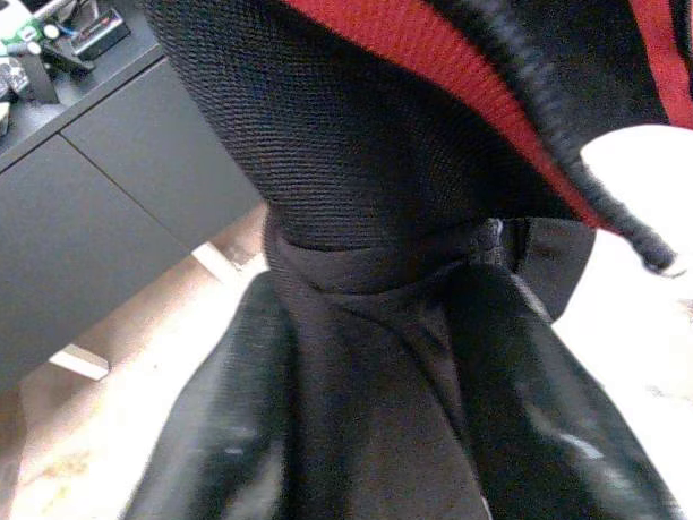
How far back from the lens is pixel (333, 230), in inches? 3
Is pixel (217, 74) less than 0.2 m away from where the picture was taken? Yes
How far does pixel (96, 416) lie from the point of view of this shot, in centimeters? 105
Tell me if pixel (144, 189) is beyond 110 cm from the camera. No
